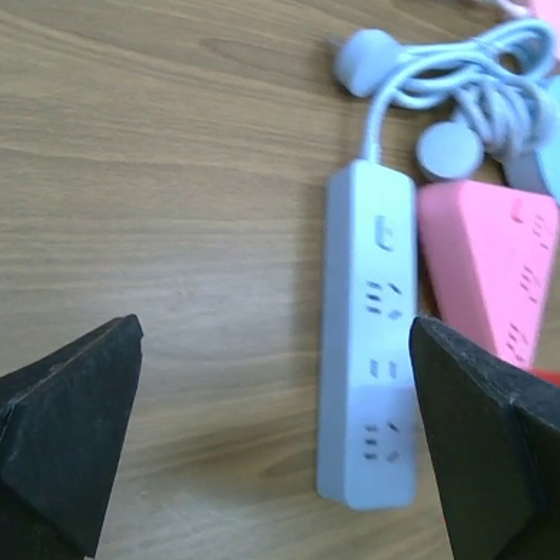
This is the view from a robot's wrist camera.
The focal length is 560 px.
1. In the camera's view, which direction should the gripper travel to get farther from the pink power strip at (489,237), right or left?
left
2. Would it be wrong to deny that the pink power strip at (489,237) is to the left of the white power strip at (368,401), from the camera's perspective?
no
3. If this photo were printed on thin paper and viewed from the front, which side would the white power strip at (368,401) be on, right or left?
right
